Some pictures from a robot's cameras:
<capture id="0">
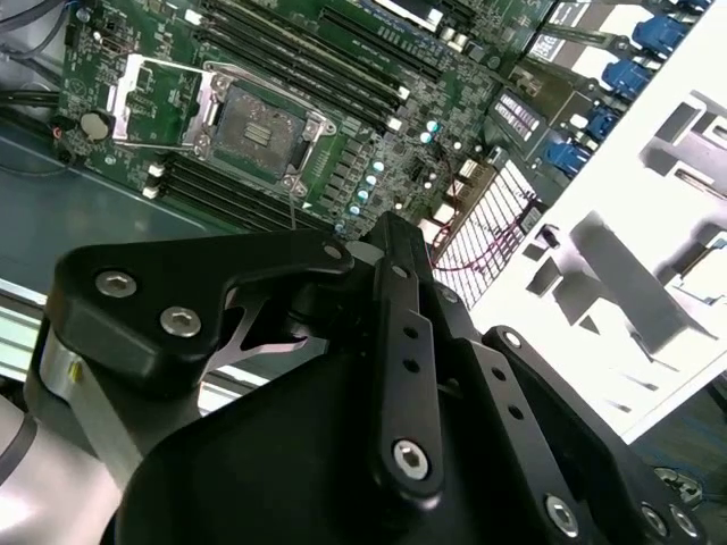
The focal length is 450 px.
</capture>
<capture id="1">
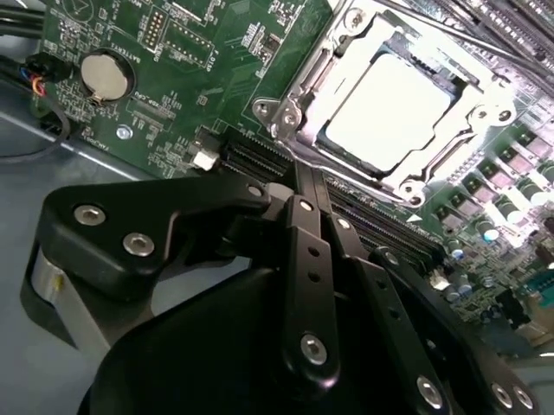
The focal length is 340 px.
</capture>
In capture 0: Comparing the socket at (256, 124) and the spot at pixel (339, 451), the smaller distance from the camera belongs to the spot at pixel (339, 451).
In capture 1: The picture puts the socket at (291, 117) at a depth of 15.4 centimetres.
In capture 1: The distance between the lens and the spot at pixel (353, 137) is 15.6 centimetres.
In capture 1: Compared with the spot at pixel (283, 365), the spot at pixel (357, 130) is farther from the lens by 9.4 centimetres.
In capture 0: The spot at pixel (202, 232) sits 37.0 centimetres from the camera.
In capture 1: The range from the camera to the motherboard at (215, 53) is 14.6 centimetres.
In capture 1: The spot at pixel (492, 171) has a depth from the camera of 16.7 centimetres.
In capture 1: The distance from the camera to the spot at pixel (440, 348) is 9.6 centimetres.
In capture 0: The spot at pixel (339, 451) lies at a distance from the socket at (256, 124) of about 30.6 centimetres.
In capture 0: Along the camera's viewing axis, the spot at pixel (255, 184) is 36.1 centimetres out.
